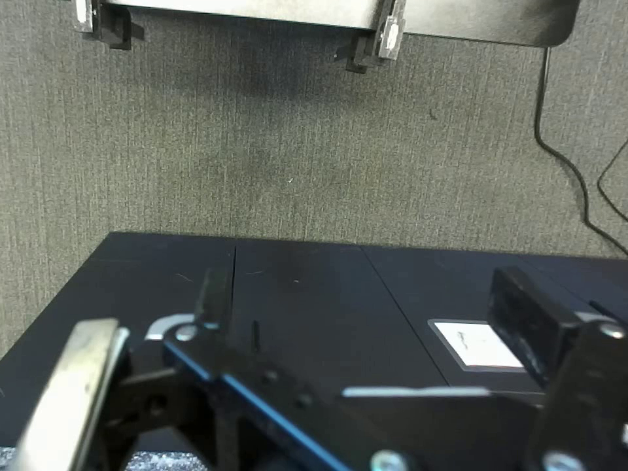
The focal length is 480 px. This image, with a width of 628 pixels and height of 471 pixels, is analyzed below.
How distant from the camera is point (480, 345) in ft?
2.652

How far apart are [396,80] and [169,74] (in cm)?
55.2

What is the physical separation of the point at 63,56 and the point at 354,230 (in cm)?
83.5

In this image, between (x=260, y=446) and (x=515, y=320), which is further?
(x=515, y=320)

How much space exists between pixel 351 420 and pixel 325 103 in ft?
3.845

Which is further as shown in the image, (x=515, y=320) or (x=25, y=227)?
(x=25, y=227)

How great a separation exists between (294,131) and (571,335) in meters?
1.124

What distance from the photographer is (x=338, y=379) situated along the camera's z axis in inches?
26.23

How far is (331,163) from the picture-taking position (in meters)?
1.245

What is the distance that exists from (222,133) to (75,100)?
35.6 centimetres

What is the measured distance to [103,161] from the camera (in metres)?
1.171

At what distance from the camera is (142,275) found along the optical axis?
920mm

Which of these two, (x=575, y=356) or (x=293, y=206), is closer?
(x=575, y=356)

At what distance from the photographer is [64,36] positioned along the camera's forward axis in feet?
3.507

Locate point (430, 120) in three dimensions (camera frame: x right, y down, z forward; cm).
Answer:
(29.3, -29.1, 124.2)

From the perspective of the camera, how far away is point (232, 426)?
0.319 feet

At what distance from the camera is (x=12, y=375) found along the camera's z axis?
1.945 ft

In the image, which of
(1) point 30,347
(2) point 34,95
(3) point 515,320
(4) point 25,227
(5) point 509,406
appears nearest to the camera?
(5) point 509,406

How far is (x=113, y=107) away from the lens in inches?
44.61

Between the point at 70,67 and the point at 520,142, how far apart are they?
1.133 m

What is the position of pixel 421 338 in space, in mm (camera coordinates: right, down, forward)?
(176, 170, 804)

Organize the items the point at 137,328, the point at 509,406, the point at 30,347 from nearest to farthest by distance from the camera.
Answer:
the point at 509,406 < the point at 30,347 < the point at 137,328

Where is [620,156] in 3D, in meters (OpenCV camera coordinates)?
(0.806, -0.210, 1.334)
